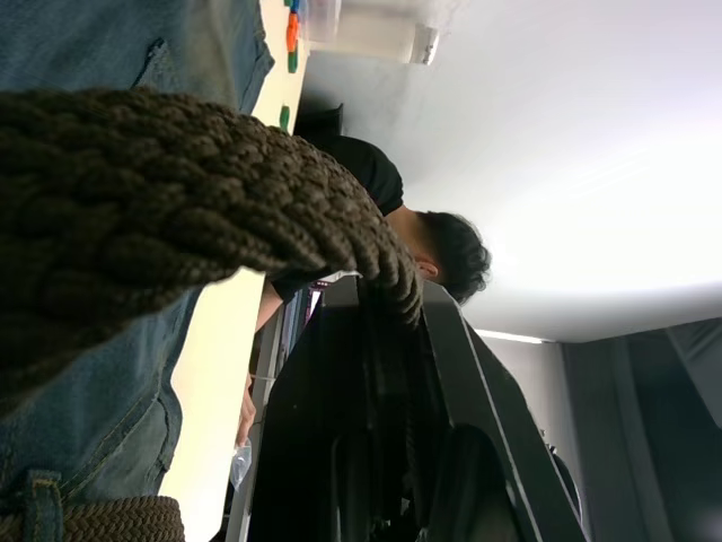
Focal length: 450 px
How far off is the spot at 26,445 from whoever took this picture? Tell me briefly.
The spot at 26,445 sits about 16.5 cm away.
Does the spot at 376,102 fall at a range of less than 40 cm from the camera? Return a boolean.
false
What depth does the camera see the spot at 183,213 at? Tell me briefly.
About 5.5 cm from the camera.
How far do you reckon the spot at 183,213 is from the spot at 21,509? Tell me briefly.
Somewhere around 16.9 cm.
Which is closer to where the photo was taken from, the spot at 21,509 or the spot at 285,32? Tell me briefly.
The spot at 21,509 is in front.
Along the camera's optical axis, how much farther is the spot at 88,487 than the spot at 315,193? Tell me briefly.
My estimate is 14.1 cm.
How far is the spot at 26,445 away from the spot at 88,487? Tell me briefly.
Straight line: 5.1 cm.
